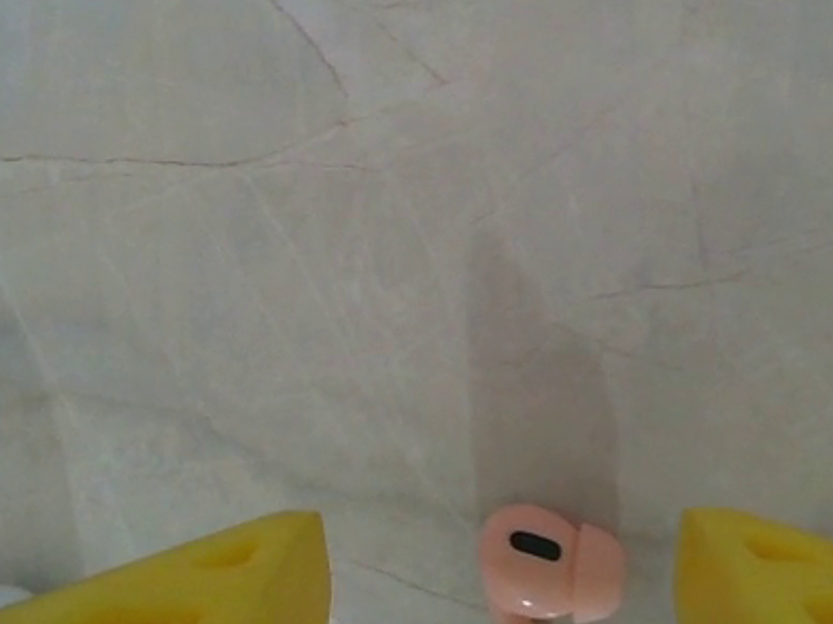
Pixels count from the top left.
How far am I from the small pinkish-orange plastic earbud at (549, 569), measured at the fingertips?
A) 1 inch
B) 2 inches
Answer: A)
